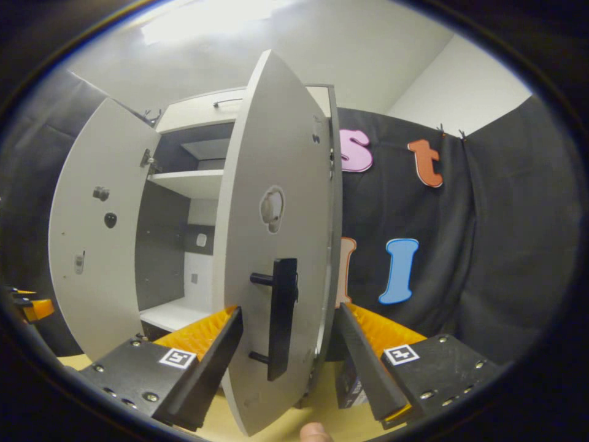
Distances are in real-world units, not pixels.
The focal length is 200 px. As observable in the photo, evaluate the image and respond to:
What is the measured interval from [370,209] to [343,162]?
0.240 m

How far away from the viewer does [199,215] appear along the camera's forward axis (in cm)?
67.8

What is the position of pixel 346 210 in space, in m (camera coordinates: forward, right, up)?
(0.743, 0.201, 0.045)

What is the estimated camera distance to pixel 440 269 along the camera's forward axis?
27.38 inches

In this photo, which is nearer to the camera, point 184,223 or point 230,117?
point 230,117

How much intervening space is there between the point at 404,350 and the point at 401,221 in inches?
30.56

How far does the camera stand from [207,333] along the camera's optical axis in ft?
0.312

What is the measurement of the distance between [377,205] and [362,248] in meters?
0.204

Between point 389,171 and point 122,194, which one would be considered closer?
point 122,194

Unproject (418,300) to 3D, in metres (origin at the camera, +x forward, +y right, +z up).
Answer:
(0.695, 0.567, -0.401)

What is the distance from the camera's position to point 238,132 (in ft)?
0.536

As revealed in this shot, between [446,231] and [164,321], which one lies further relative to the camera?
[446,231]

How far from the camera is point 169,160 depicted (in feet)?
1.627

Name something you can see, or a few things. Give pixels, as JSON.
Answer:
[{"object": "black handle", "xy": [283, 316]}]

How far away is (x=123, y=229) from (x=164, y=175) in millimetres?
196

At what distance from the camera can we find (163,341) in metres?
0.073

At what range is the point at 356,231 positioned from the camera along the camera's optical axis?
2.412 feet

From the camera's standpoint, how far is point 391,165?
2.468 feet
